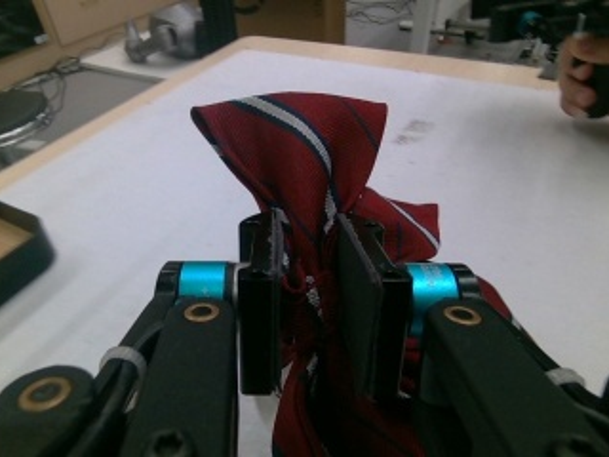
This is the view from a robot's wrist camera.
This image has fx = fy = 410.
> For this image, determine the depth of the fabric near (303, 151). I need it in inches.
4.3
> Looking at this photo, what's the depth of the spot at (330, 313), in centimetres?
10.7
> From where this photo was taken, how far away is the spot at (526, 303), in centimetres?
24.5
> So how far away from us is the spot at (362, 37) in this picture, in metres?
2.506
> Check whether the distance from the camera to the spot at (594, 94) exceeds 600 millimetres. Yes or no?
no
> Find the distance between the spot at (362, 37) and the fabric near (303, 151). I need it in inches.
105.2
